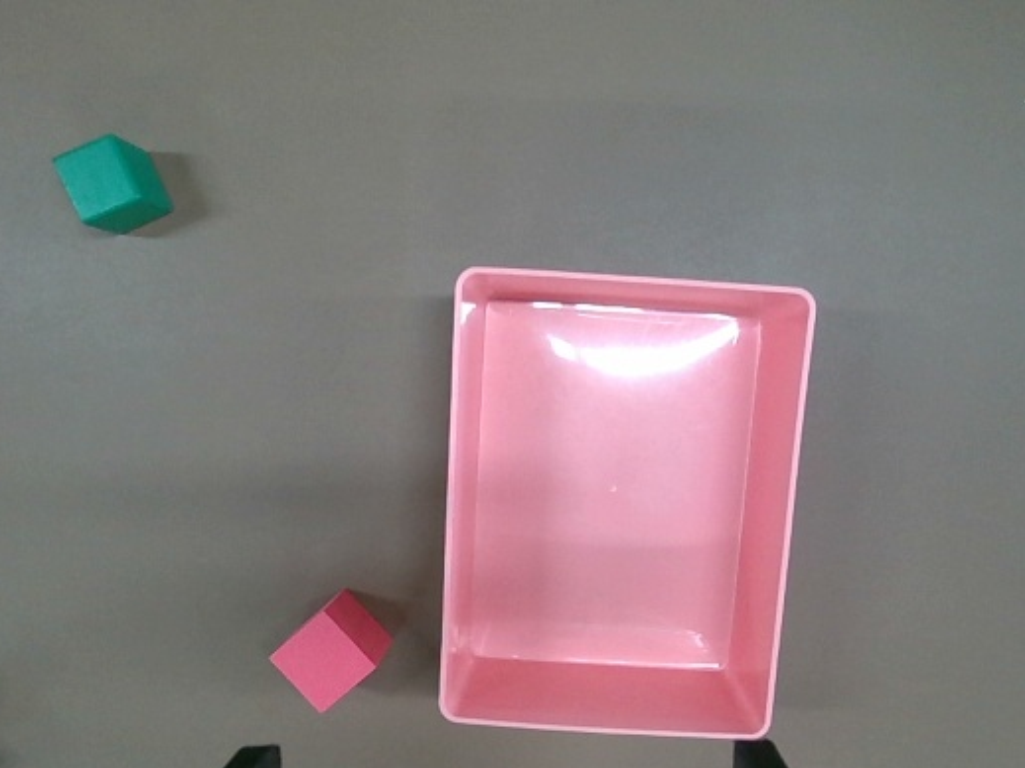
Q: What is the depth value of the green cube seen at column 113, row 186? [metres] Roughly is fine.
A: 0.54 m
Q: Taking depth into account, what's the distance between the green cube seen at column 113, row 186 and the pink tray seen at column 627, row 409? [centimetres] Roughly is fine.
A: 41 cm
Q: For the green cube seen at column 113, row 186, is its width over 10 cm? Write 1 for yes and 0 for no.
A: 0
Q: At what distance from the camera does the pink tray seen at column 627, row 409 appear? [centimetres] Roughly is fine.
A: 61 cm
